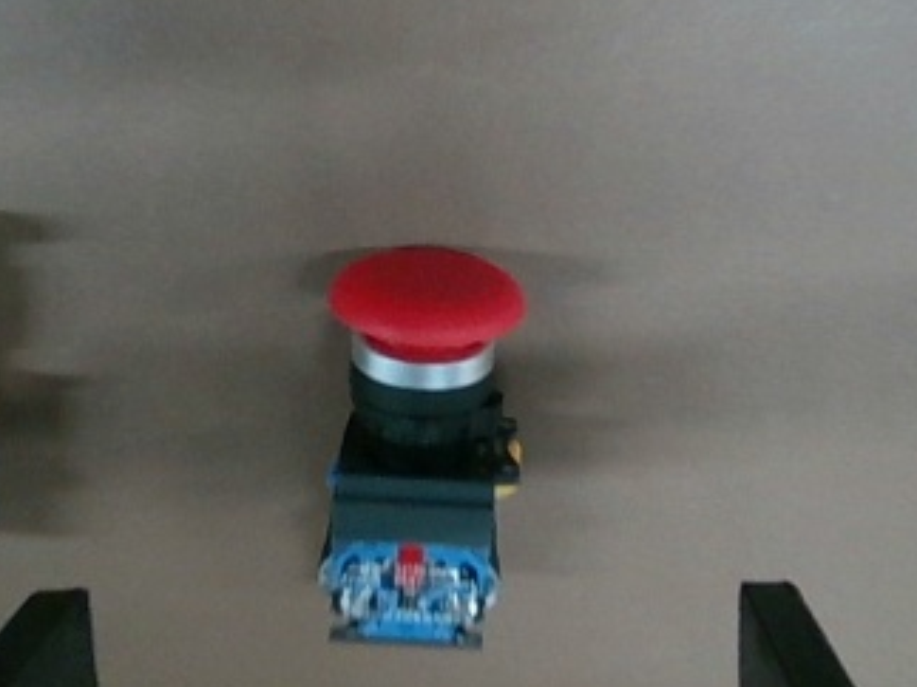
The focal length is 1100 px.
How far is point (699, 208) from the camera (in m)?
0.229
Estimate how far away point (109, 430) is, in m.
0.246
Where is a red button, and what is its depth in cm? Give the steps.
Position in the image: (421, 302)
Endpoints: (333, 305), (523, 305)
Span in pixels = 523 - 333 = 190 px
Actual span: about 3.7 cm
Depth = focal length * actual span / span in pixels = 1100 * 3.7 / 190 = 21.4 cm
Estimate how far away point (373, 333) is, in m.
0.207
